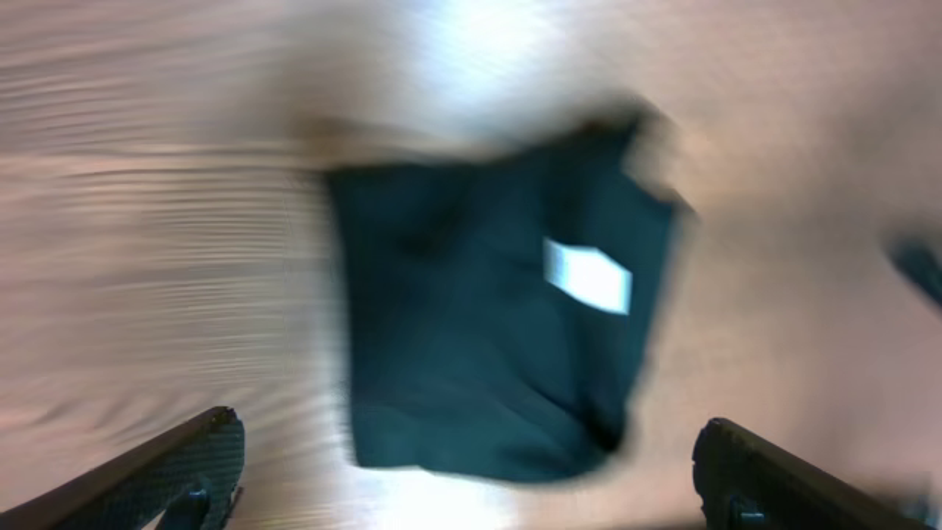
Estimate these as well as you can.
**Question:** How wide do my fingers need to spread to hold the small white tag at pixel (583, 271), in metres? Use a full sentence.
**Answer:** Side to side, the width of the small white tag at pixel (583, 271) is about 0.037 m.

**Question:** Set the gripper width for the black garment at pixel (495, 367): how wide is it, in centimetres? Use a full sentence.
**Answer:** The span of the black garment at pixel (495, 367) from edge to edge is 21.6 cm.

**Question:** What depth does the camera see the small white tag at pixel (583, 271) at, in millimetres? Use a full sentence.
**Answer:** The small white tag at pixel (583, 271) appears at a camera distance of 319 mm.

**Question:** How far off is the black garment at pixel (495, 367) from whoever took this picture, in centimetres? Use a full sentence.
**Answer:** Measured from the camera, the black garment at pixel (495, 367) is 34.3 cm away.

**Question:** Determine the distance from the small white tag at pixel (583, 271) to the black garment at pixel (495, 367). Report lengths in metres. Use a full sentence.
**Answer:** Measured in 3D, the distance from the small white tag at pixel (583, 271) to the black garment at pixel (495, 367) is 0.093 m.

